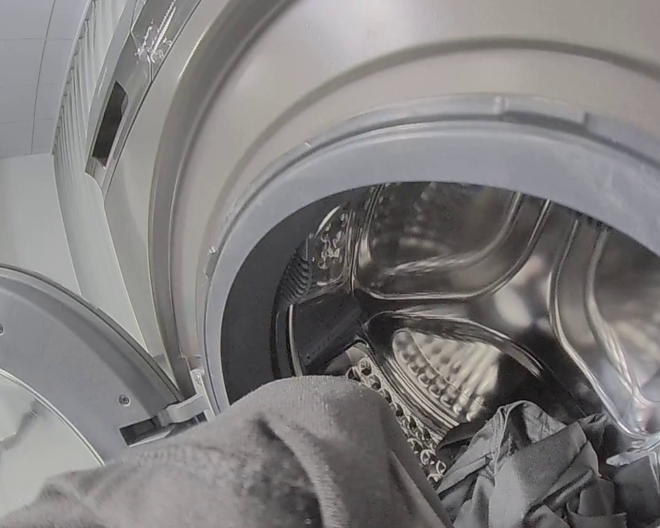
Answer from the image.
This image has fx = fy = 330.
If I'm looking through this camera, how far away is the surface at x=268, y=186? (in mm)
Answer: 131 mm
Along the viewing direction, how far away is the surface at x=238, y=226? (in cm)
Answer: 15.1 cm
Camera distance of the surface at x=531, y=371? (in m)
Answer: 0.339 m
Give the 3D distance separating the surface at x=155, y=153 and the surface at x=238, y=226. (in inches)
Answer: 3.9 in
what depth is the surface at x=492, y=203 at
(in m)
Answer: 0.346 m
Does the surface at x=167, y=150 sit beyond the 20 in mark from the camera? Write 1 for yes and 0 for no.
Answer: 0
